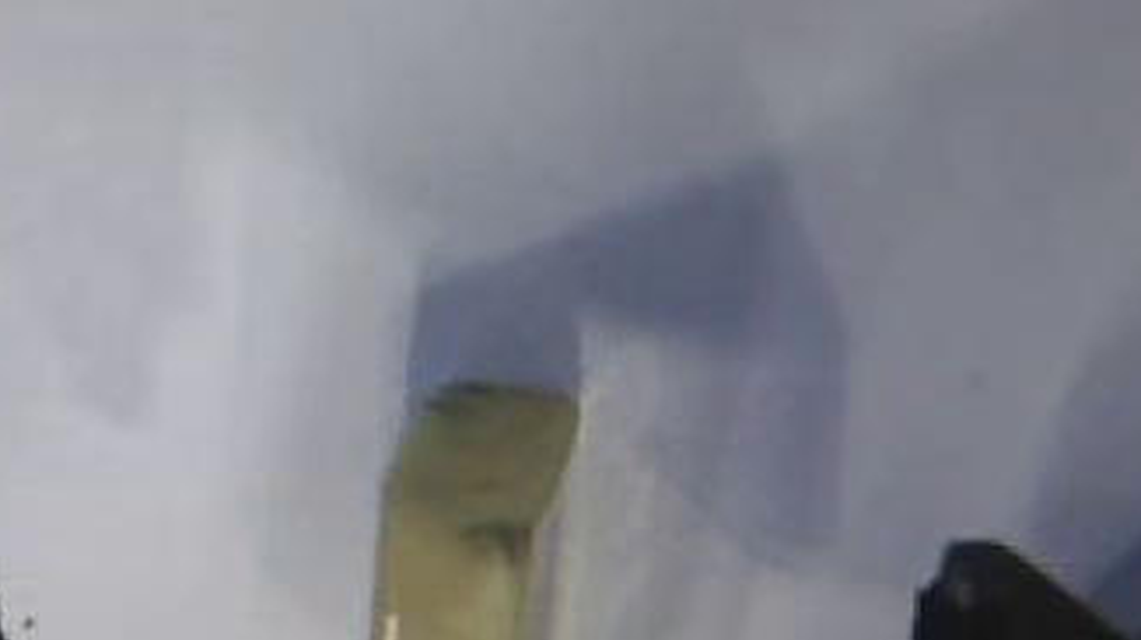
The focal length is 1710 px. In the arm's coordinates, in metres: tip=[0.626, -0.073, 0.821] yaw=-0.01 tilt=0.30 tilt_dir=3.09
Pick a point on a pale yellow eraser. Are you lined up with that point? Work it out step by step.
Pale yellow eraser: pixel (484, 452)
Going straight down, the gripper lands at: (452, 593)
Gap right in the picture ~ 0.000 m
Gap up in the picture ~ 0.006 m
Picture right, in the arm's axes = (cos(yaw), sin(yaw)) = (cos(-0.01), sin(-0.01)) = (1.000, -0.010)
Picture up, in the arm's axes = (-sin(yaw), cos(yaw)) = (0.010, 1.000)
Move = gap right * picture right + gap up * picture up = 0.000 * (1.000, -0.010) + 0.006 * (0.010, 1.000) = (0.000, 0.006) m
New position = tip + move = (0.626, -0.073) + (0.000, 0.006) = (0.626, -0.067) m
Length of the move = sqrt(0.000**2 + 0.006**2) = 0.006 m
Lined up (within 0.02 m)? 0.006 < 0.02, so yes
